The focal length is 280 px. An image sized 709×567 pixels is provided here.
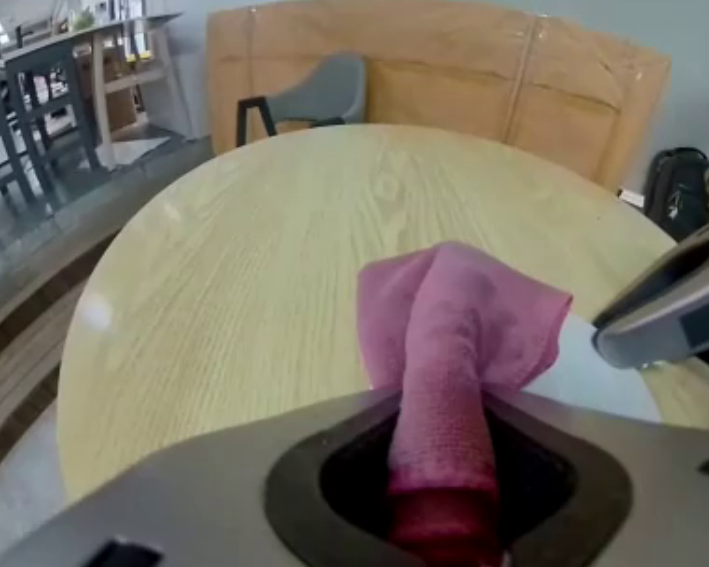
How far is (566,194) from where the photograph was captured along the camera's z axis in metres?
0.28

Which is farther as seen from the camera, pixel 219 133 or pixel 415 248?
pixel 219 133

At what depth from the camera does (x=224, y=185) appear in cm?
27.6

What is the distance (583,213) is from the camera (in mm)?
250

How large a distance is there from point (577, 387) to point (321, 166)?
30.8cm

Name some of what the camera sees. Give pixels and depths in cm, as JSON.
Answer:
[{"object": "plate", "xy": [629, 388], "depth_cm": 11.1}, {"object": "cloth", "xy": [450, 344], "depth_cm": 10.0}]

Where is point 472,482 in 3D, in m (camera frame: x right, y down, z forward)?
(0.027, 0.053, 0.062)

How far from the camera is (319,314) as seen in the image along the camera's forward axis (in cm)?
17.2

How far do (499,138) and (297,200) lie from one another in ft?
2.60

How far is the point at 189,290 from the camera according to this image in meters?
0.19

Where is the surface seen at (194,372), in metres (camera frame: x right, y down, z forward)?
(-0.086, 0.048, 0.149)

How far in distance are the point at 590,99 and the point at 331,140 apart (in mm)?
761

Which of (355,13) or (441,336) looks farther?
(355,13)

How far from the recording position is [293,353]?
156 millimetres

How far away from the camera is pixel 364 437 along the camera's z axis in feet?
0.25

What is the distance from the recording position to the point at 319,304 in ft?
0.58

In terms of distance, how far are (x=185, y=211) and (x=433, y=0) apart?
0.93 m

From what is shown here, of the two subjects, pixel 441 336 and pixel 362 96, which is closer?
pixel 441 336
